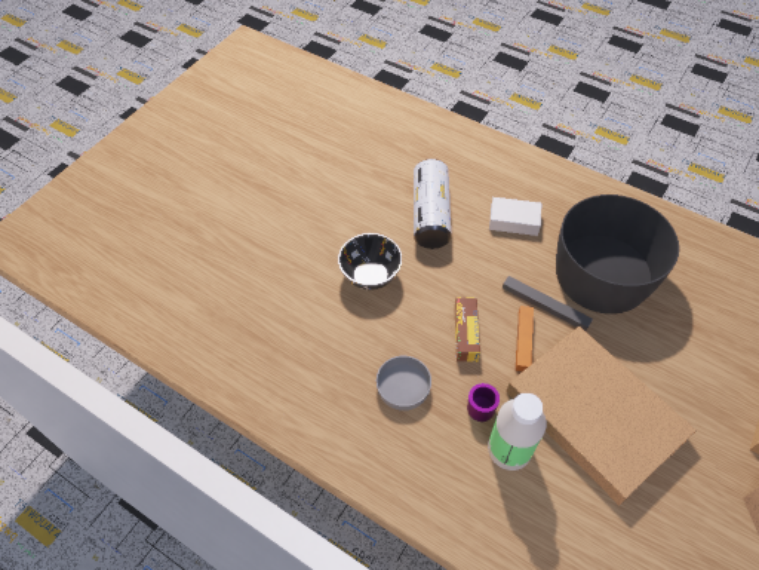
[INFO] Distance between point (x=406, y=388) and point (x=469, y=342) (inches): 3.9
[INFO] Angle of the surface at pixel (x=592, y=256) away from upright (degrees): 90
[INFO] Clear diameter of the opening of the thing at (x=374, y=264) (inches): 3.3
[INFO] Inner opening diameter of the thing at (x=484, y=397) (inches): 1.1
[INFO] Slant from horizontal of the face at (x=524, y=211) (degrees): 0
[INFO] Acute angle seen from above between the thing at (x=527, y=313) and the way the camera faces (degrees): 10
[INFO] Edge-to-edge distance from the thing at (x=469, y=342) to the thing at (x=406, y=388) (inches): 1.7
